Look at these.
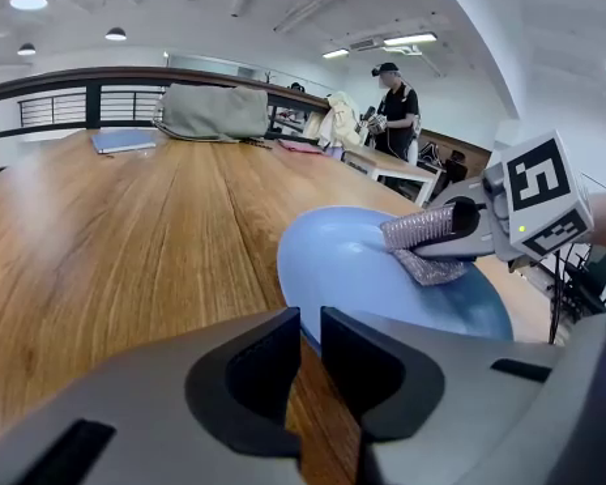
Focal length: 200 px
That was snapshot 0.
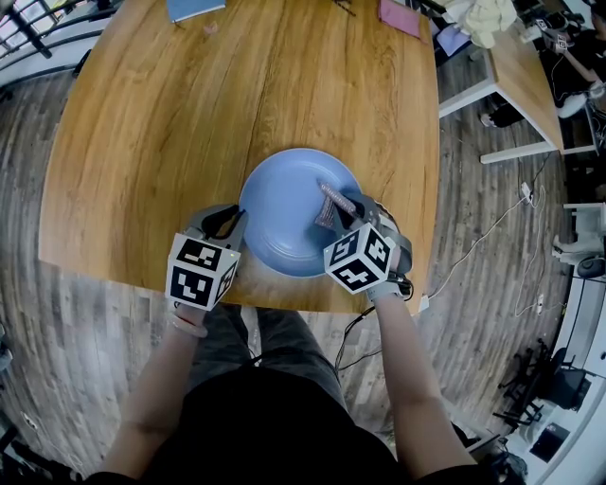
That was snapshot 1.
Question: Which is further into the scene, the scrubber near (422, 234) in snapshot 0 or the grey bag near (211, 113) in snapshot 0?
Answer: The grey bag

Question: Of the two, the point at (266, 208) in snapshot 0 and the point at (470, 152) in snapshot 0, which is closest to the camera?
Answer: The point at (266, 208) in snapshot 0

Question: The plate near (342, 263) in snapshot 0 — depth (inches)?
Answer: 8.1 in

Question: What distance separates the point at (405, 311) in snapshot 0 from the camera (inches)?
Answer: 6.6 in

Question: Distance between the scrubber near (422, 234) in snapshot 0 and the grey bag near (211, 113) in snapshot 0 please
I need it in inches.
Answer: 25.0 in

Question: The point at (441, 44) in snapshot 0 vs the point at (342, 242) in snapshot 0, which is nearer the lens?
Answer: The point at (342, 242) in snapshot 0

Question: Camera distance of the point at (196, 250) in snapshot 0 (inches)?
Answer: 7.2 in

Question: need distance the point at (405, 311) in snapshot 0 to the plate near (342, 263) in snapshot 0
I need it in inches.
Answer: 3.1 in

